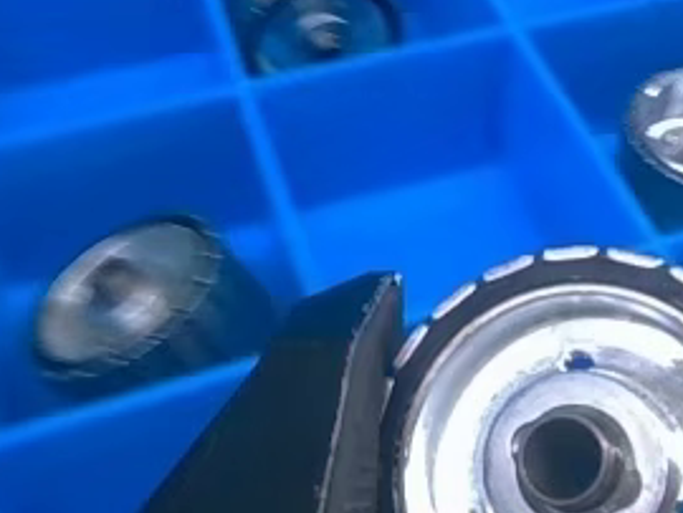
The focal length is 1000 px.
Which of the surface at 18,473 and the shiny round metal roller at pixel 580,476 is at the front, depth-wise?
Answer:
shiny round metal roller at pixel 580,476
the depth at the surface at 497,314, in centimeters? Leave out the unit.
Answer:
9.3
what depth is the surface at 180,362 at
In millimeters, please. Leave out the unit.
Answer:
150
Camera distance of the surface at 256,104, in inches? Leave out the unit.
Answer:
6.8
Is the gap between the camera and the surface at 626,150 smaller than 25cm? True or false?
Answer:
True.
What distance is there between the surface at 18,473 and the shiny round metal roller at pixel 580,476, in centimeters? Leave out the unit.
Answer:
7.9
